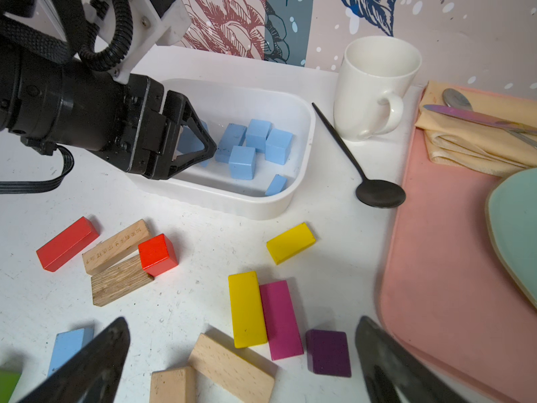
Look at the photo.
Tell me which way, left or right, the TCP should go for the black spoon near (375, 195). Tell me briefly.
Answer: I'd say right.
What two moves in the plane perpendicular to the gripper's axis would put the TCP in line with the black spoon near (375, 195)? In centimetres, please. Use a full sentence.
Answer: It's 15.3 cm to the right and 2.6 cm down in the gripper's frame.
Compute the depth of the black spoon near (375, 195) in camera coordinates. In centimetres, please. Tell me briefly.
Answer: It's roughly 26.3 cm from the lens.
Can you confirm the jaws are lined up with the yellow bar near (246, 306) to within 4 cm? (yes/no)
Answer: No.
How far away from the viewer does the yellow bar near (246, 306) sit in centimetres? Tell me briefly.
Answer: 20.7 cm from the camera.
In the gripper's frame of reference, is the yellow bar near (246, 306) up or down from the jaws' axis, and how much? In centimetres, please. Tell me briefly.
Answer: The gripper should go 8.7 cm down.
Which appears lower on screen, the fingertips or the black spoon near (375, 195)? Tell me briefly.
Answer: In the photo, the fingertips appear lower than the black spoon near (375, 195).
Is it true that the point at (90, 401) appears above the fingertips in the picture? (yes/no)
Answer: No.
